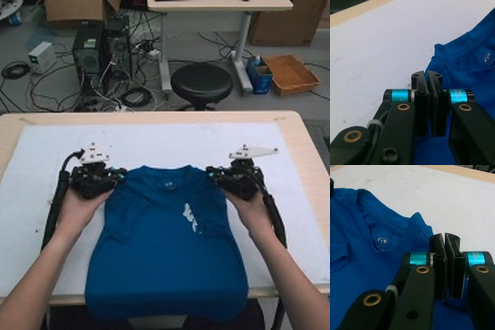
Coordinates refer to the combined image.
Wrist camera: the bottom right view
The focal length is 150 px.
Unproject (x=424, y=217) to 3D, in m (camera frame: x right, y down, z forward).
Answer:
(0.023, -0.055, 0.274)

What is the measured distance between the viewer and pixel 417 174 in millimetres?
391

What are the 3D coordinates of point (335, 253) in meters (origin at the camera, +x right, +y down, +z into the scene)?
(-0.116, 0.010, 0.239)

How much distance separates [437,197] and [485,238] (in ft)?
0.461

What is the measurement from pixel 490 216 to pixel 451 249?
0.641ft

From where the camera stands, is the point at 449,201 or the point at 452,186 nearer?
the point at 449,201

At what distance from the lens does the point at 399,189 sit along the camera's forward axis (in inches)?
14.10

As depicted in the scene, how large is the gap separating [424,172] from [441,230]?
0.739 ft

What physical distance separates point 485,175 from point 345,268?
1.143 feet

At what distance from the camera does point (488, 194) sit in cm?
28.4

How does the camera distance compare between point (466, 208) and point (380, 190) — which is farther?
point (380, 190)

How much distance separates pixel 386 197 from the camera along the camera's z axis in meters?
0.345

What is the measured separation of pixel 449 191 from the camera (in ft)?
1.031

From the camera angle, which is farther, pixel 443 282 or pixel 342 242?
pixel 342 242

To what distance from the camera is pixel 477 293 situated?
0.207 ft

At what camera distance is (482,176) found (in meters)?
0.332

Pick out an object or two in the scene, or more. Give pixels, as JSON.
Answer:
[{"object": "small neck label", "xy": [382, 240]}]

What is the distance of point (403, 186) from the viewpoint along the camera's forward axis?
36.4cm
